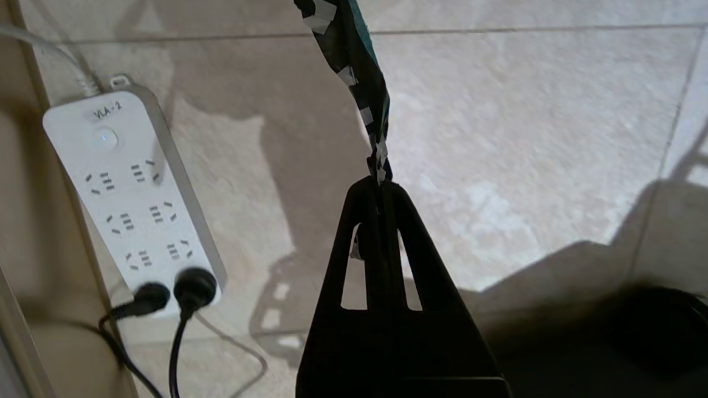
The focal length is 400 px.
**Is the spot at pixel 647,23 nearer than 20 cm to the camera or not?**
No

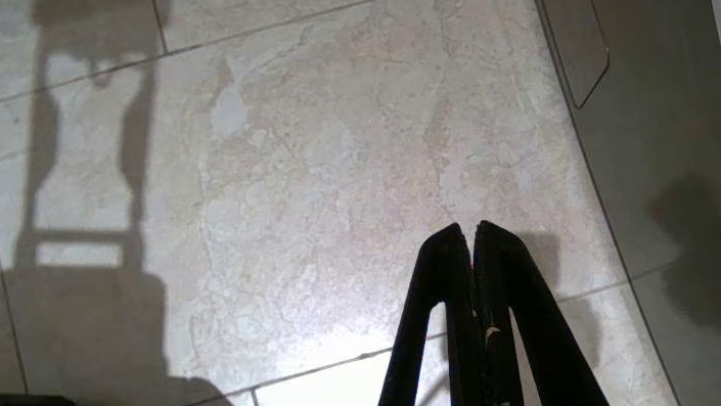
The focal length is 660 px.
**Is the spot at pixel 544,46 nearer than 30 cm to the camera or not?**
No

